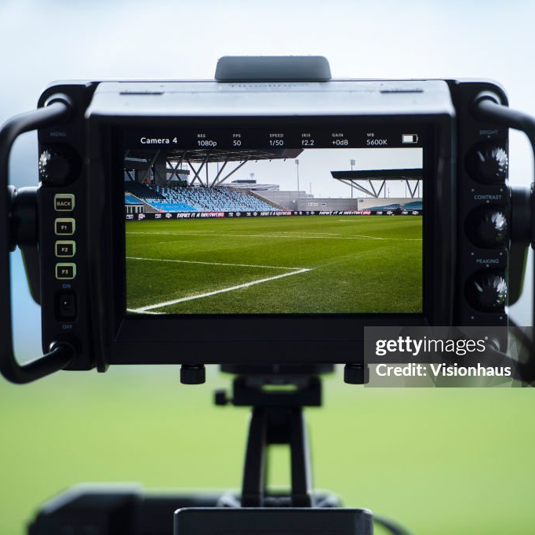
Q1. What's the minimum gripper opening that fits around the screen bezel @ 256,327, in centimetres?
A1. 17.4cm

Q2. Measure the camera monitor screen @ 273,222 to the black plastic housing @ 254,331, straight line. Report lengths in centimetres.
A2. 7.5cm

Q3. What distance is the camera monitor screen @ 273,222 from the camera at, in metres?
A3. 0.527m

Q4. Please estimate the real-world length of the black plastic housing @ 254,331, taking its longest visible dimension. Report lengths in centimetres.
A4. 23.5cm

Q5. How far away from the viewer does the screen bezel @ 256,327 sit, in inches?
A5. 18.9in

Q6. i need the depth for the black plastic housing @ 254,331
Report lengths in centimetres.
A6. 48.0cm

